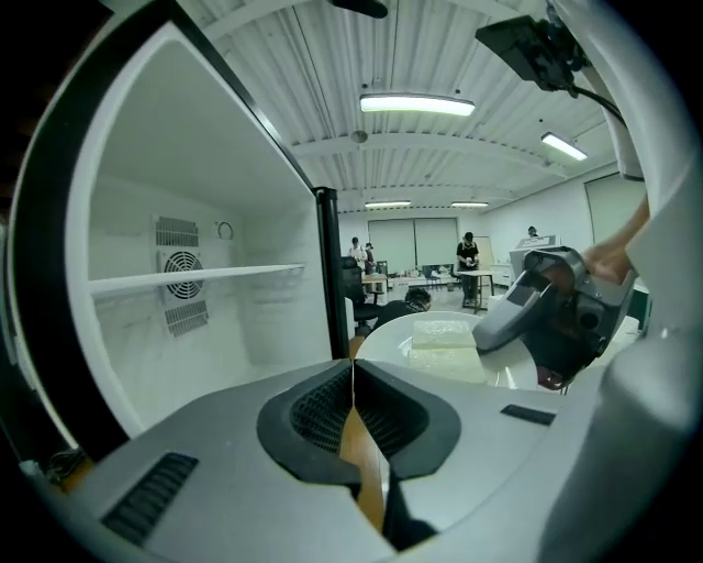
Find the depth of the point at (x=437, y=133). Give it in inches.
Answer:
The point at (x=437, y=133) sits about 80 inches away.
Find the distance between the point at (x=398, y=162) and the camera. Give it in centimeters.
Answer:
The camera is 295 centimeters from the point at (x=398, y=162).
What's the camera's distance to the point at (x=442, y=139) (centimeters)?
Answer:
205 centimeters.
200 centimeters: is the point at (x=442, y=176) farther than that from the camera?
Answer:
Yes.
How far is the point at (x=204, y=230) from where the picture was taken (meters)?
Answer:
0.27 meters.
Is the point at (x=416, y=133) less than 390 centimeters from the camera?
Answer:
Yes.
